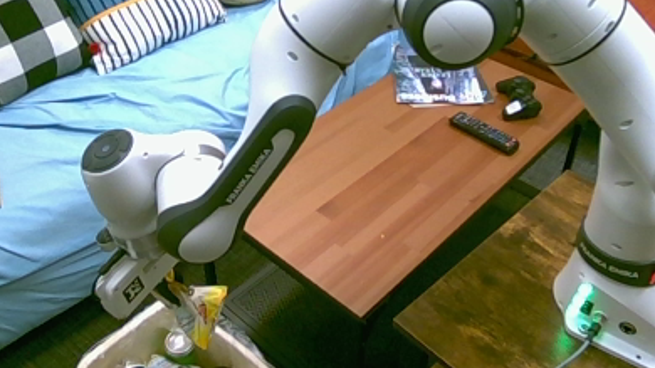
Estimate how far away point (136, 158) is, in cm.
80.5
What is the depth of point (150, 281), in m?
0.941
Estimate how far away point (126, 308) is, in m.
0.916
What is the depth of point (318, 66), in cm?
74.2
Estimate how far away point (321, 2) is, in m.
0.713
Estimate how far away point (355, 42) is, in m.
0.736
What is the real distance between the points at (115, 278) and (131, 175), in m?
0.170
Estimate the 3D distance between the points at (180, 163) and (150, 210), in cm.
8.2
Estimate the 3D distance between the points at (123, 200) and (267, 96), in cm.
23.5
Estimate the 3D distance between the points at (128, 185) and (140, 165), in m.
0.028
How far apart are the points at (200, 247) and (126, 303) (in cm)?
21.2
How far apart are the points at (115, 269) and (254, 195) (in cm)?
25.6
